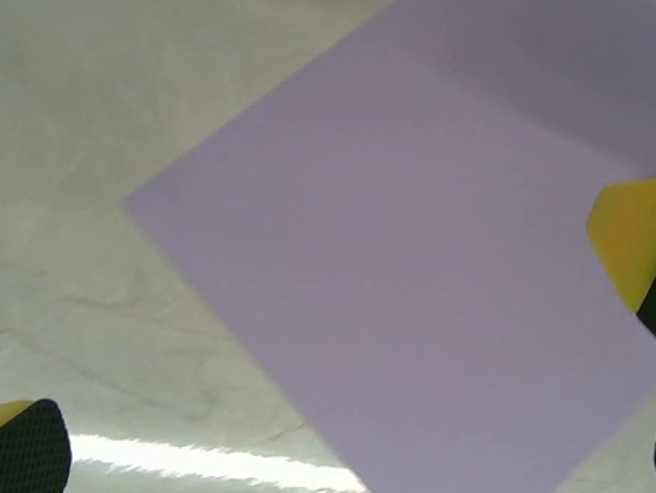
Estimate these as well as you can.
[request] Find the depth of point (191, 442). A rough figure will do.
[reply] 19 cm
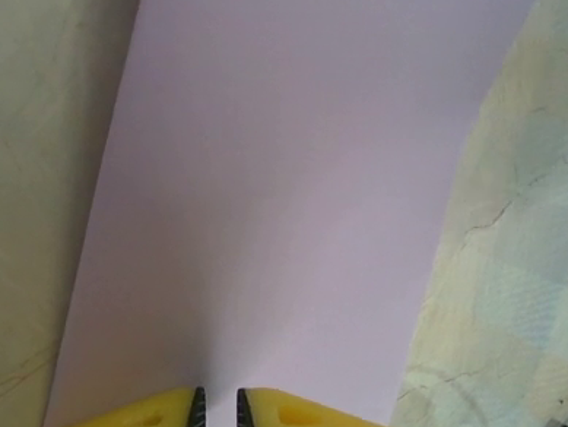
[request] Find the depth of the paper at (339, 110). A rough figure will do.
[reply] 10 cm
